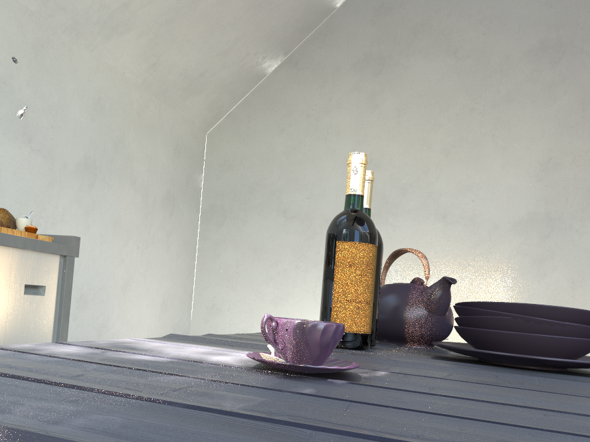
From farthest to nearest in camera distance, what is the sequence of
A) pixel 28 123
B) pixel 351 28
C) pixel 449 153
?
pixel 351 28
pixel 449 153
pixel 28 123

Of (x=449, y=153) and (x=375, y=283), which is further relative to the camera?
(x=449, y=153)

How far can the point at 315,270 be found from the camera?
4.88 metres

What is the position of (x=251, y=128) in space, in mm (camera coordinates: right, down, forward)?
(-384, -817, 5259)

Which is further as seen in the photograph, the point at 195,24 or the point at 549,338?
the point at 195,24

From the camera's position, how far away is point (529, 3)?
4751mm

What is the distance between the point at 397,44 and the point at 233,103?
4.79 feet

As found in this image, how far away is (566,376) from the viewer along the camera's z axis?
863 millimetres

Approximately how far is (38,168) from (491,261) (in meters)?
3.24

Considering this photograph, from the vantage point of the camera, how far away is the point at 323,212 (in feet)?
16.2

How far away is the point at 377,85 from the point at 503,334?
4272 millimetres

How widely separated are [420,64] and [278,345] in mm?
4660

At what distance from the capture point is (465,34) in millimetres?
4853

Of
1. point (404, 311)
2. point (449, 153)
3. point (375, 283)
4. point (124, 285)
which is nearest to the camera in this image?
point (375, 283)

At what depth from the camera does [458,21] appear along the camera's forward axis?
4.88m

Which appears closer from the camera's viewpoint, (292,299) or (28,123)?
(28,123)

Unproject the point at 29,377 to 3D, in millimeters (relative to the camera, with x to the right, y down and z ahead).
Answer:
(-189, 110, 388)

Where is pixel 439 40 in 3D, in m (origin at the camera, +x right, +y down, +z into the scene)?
(1.14, -1.41, 4.90)

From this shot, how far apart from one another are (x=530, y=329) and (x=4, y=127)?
2913 mm

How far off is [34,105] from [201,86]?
175 centimetres

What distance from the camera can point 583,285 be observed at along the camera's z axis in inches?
170

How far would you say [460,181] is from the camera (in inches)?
184

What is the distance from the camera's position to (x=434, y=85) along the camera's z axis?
486 centimetres
